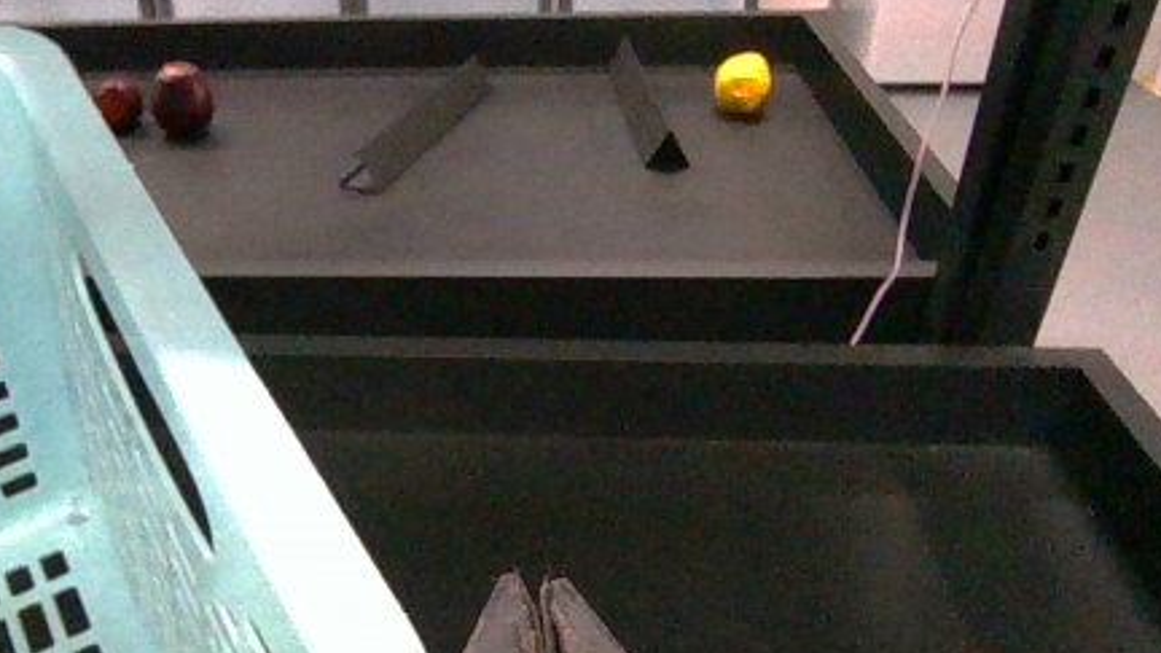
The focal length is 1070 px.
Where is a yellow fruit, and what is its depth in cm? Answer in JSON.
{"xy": [743, 81], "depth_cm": 130.1}
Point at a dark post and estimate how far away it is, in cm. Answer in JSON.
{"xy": [1095, 14], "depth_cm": 64.9}
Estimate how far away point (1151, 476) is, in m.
0.642
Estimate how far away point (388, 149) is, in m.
1.225
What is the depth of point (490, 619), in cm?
9.0
